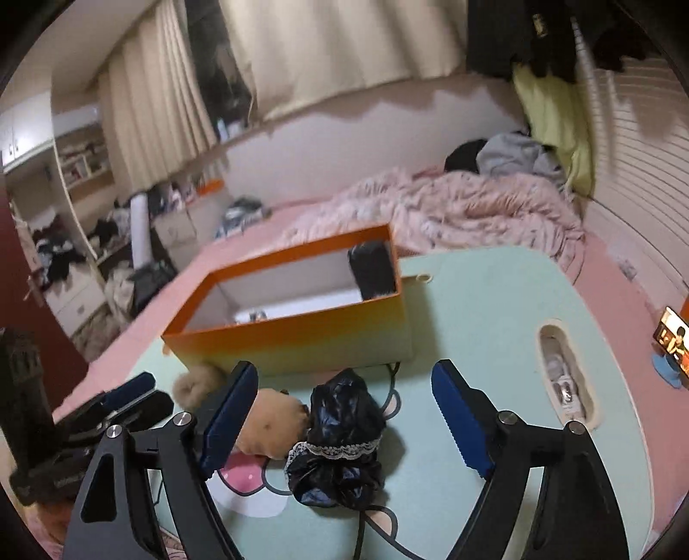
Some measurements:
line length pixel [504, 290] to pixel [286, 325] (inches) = 8.7
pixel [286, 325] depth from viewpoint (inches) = 7.7
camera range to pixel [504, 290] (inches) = 9.7
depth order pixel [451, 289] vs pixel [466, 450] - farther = pixel [451, 289]
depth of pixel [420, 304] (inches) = 10.7
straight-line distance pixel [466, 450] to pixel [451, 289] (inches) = 8.9
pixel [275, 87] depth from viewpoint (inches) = 41.0
